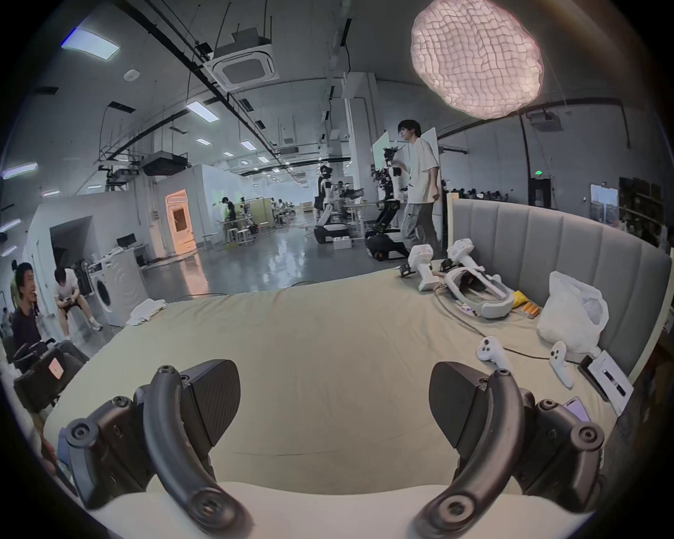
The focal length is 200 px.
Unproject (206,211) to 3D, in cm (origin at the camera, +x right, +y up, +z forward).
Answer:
(-431.5, 192.5, 547.9)

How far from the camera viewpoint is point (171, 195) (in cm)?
509.5

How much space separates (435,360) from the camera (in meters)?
0.43

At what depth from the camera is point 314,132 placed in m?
6.11

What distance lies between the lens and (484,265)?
773 mm

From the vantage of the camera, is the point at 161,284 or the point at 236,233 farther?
the point at 236,233

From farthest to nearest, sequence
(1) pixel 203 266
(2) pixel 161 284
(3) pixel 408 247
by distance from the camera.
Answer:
(1) pixel 203 266 > (2) pixel 161 284 > (3) pixel 408 247

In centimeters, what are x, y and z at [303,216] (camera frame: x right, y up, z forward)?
(-110.3, 174.6, 629.4)

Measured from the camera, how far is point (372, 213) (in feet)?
13.41

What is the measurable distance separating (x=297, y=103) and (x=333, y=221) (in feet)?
15.64

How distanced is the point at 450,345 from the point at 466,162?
29.067ft

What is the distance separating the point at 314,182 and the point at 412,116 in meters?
4.35

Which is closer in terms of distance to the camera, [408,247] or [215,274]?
[408,247]

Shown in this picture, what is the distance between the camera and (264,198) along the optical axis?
6.19m

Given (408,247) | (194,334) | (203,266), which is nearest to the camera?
(194,334)

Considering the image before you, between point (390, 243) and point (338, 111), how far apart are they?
5613 mm

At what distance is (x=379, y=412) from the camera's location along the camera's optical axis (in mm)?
324

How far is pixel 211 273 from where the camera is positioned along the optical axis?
3239 mm

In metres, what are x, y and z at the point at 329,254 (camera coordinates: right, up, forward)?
(-0.131, 0.255, 3.305)

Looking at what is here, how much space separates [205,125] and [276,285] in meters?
6.15

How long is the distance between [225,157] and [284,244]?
4.77 m

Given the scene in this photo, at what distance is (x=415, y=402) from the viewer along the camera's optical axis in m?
0.33
